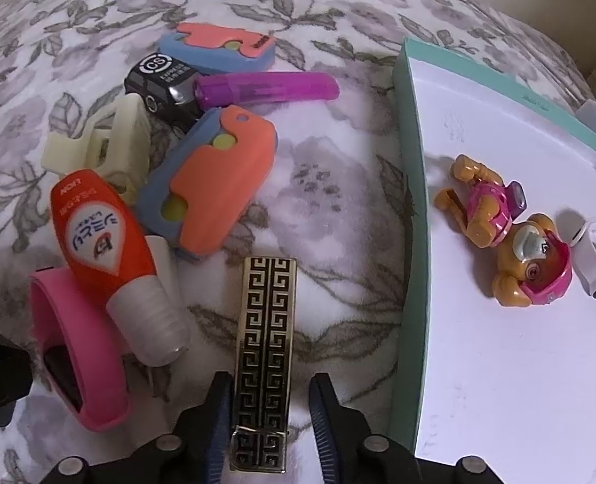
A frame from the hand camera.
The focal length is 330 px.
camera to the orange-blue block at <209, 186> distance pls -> It's 12.7 centimetres away.
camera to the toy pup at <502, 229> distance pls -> It's 12.7 centimetres away.
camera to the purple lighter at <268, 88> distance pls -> It's 15.7 centimetres away.
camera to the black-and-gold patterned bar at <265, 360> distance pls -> It's 11.0 centimetres away.
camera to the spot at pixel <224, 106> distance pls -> It's 14.8 centimetres away.
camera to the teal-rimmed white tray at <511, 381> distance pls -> It's 12.5 centimetres away.
